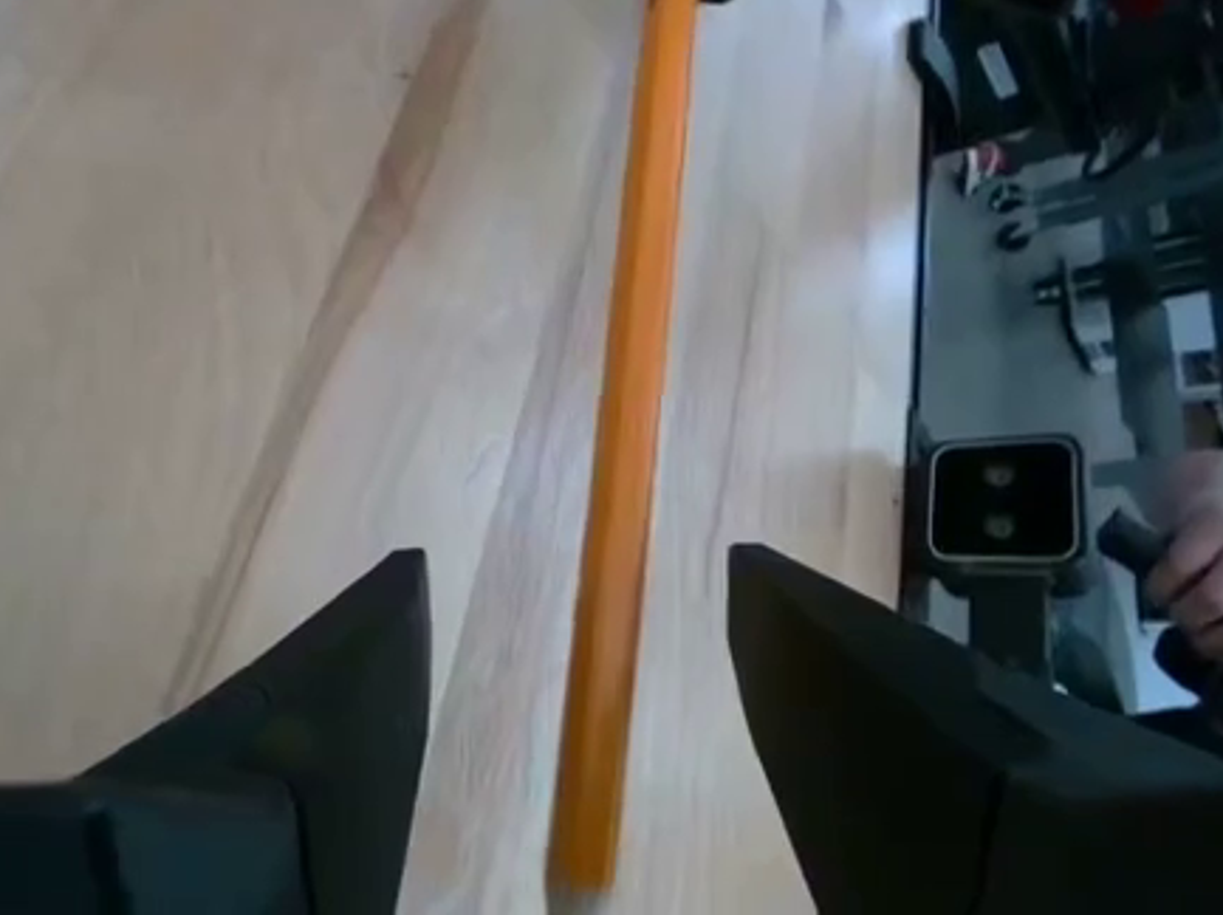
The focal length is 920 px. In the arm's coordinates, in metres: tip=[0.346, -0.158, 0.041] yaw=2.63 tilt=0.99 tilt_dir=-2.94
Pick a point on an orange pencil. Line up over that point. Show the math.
Orange pencil: at (608, 608)
Going straight down, the gripper lands at: (342, 587)
Error right in the image ≈ -0.008 m, after correcting for the viewing angle (in raw pixels, the point is right of the landing spot)
Error up in the image ≈ -0.004 m
Image right, in the arm's axes = (cos(yaw), sin(yaw)) = (cos(2.63), sin(2.63)) = (-0.872, 0.490)
Image up, in the arm's axes = (-sin(yaw), cos(yaw)) = (-0.490, -0.872)
Move = error right × image right + error up × image up = -0.008 × (-0.872, 0.490) + (-0.004) × (-0.490, -0.872) = (0.009, 0.000) m
Goal = tip + move = (0.346, -0.158) + (0.009, 0.000) = (0.355, -0.158) m
Length of the move = √(0.009² + 0.000²) = 0.009 m
Already lined up (within 0.02 m)? 0.009 < 0.02, so yes
